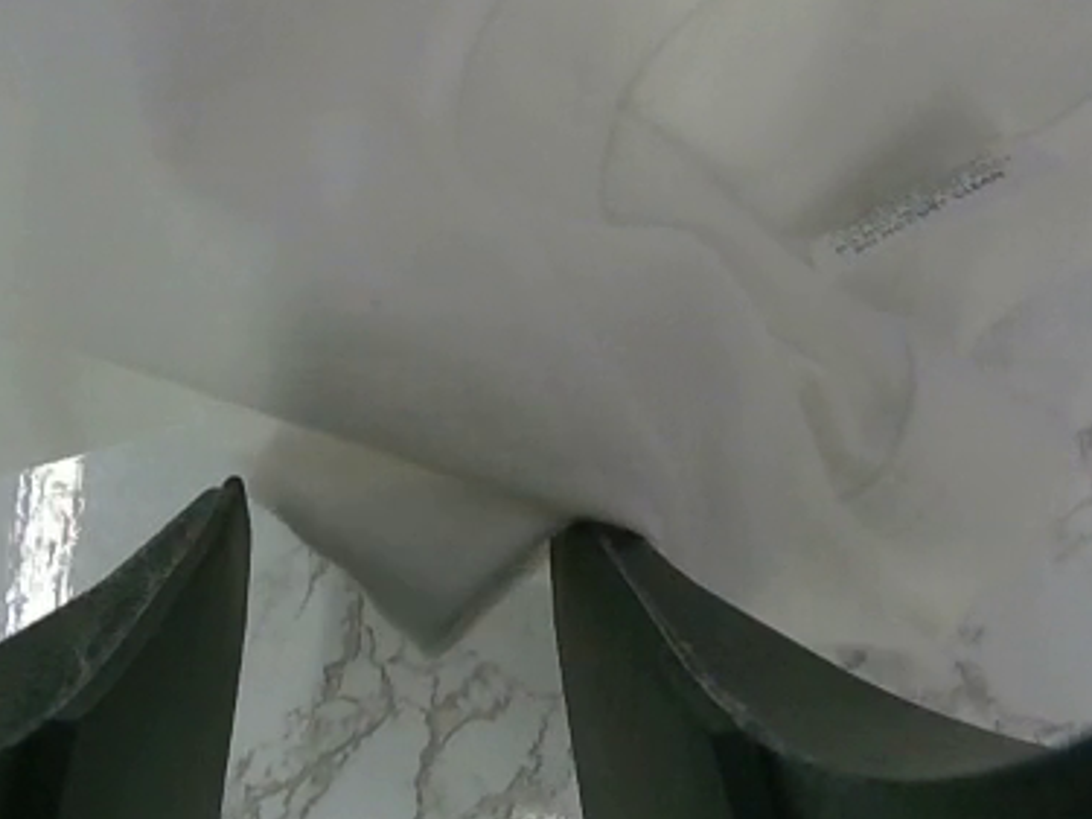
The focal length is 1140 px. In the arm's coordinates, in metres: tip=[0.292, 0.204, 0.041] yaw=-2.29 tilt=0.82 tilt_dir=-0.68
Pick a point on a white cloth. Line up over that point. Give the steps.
White cloth: pixel (406, 65)
Where the gripper would land: (403, 492)
Error right in the image ≈ 0.001 m
Error up in the image ≈ 0.063 m
Image right, in the arm's axes = (cos(yaw), sin(yaw)) = (cos(-2.29), sin(-2.29)) = (-0.659, -0.752)
Image up, in the arm's axes = (-sin(yaw), cos(yaw)) = (0.752, -0.659)
Move = error right × image right + error up × image up = 0.001 × (-0.659, -0.752) + 0.063 × (0.752, -0.659) = (0.047, -0.042) m
New position = tip + move = (0.292, 0.204) + (0.047, -0.042) = (0.339, 0.162) m
Distance to move = √(0.047² + (-0.042)²) = 0.063 m
Lined up already (within 0.02 m)? 0.063 ≥ 0.02, so no
